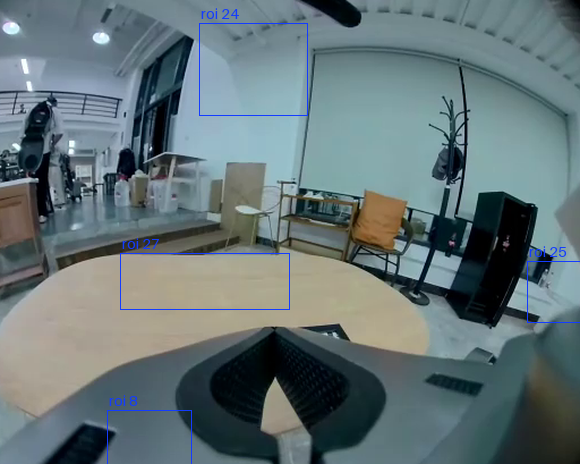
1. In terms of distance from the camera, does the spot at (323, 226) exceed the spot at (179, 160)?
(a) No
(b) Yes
a
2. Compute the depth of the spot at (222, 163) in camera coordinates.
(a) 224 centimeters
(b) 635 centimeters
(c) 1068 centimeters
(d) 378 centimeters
a
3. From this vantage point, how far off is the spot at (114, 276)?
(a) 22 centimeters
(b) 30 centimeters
b
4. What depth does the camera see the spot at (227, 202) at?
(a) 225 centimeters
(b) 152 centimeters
a
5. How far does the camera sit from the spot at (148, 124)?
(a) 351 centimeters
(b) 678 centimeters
a
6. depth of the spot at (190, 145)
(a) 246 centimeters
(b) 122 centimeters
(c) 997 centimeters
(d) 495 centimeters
a
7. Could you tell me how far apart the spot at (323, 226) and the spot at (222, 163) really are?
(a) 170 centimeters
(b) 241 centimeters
a
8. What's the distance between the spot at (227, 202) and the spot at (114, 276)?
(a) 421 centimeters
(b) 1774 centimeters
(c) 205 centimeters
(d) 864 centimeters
c
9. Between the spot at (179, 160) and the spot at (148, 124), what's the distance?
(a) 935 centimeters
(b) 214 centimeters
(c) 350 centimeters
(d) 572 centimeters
c
